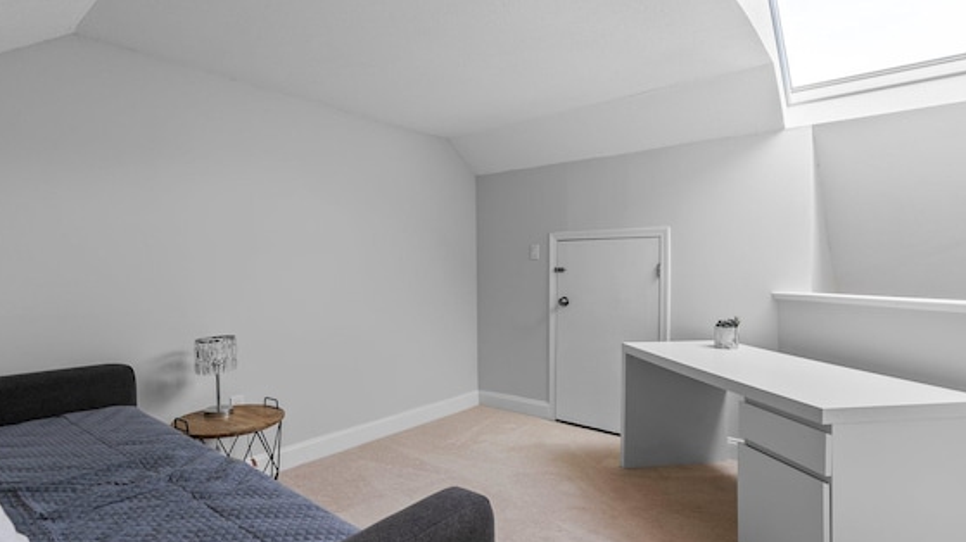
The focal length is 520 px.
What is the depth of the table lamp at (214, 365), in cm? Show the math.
Opposite edges: (216, 335), (214, 416)
Real span ≈ 37.6 cm
Span in pixels = √((216 − 214)² + (416 − 335)²) = 81 px
Distance = focal length × real span / span in pixels = 520 × 37.6 / 81 = 241.4 cm
